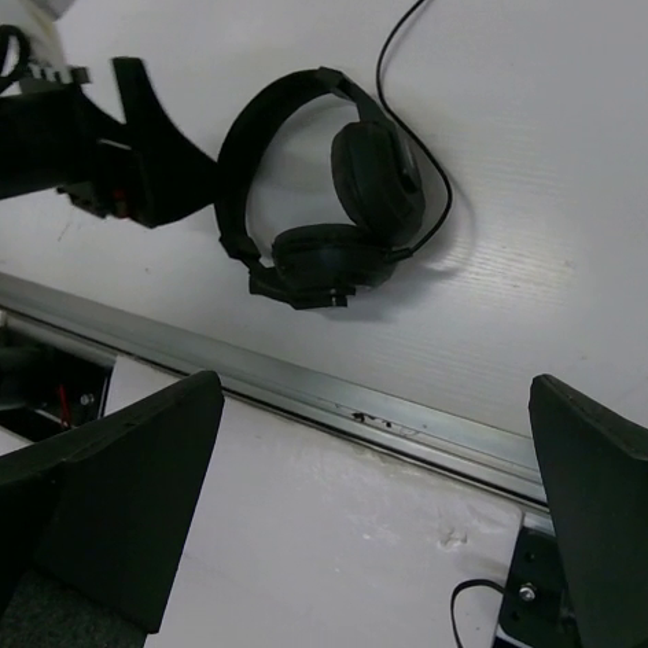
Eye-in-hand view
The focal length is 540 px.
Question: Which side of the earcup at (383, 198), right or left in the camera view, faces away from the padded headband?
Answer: Right.

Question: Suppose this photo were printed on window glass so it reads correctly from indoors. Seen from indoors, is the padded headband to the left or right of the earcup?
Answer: Left.

